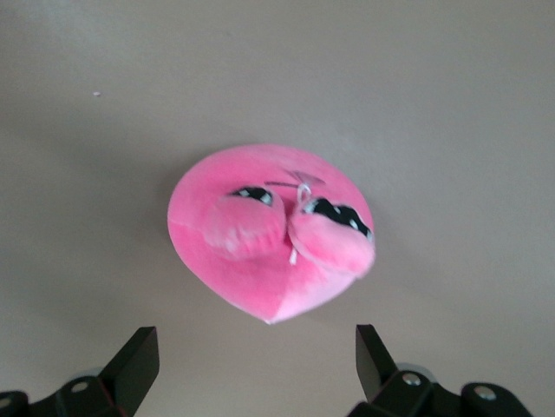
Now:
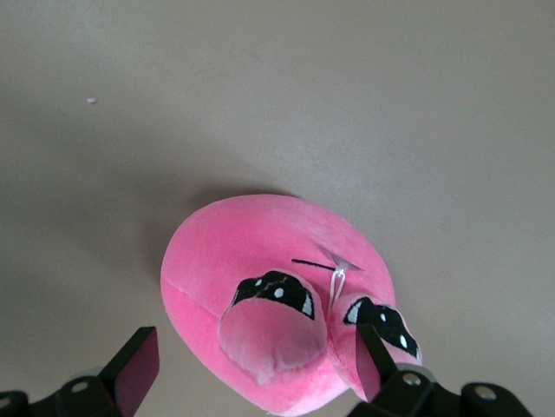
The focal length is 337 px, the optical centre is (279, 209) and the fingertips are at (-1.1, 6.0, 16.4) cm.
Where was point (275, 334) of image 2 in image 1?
[237, 214]
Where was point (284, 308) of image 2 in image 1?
[246, 198]
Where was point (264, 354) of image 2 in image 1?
[228, 227]
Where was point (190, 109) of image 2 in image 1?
[177, 88]
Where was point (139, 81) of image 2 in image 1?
[133, 71]
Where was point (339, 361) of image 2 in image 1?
[299, 241]
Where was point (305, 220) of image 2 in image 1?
[278, 155]
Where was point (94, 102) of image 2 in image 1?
[99, 94]
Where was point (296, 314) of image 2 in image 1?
[255, 202]
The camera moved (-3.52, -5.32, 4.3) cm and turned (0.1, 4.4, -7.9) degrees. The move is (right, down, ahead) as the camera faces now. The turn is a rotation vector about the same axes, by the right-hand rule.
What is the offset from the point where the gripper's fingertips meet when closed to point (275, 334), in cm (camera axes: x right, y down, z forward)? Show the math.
Same point in image 1: (237, 214)
Lens distortion: small
Without the rotation = (237, 214) rotated by (-0.1, -4.4, 7.9) degrees = (210, 207)
Disparity in y = 207 − 334 = -127 px
Pixels from centre = 207 − 209 = -2 px
Depth = (focal length × move down − pixels from centre × move ahead) / disparity = (337 × (-5.32) − (-2) × 4.3) / (-127) = (-1792.84 − (-8.6)) / (-127) = -1784.24 / (-127) = 14.0 cm
Right of the camera = (x − centre x) × depth / focal length = (275 − 279) × 14.0 / 337 = -0.2 cm
Down from the camera = (y − centre y) × depth / focal length = (334 − 209) × 14.0 / 337 = 5.2 cm
Offset = (right, down, depth) − fingertips = (-0.2, 5.2, 14.0) − (-1.1, 6.0, 16.4) = (0.9, -0.8, -2.4) cm
Between the fingers? maybe
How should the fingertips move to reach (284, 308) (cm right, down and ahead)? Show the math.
Same point in image 1: (246, 198)
Lens distortion: small
Without the rotation = (246, 198) rotated by (-0.1, -4.4, 7.9) degrees = (222, 192)
Disparity in y = 192 − 308 = -116 px
Pixels from centre = 192 − 209 = -17 px
Depth = (focal length × move down − pixels from centre × move ahead) / disparity = (337 × (-5.32) − (-17) × 4.3) / (-116) = (-1792.84 − (-73.1)) / (-116) = -1719.74 / (-116) = 14.8 cm
Right of the camera = (x − centre x) × depth / focal length = (284 − 279) × 14.8 / 337 = 0.2 cm
Down from the camera = (y − centre y) × depth / focal length = (308 − 209) × 14.8 / 337 = 4.3 cm
Offset = (right, down, depth) − fingertips = (0.2, 4.3, 14.8) − (-1.1, 6.0, 16.4) = (1.3, -1.7, -1.6) cm
Between the fingers? no
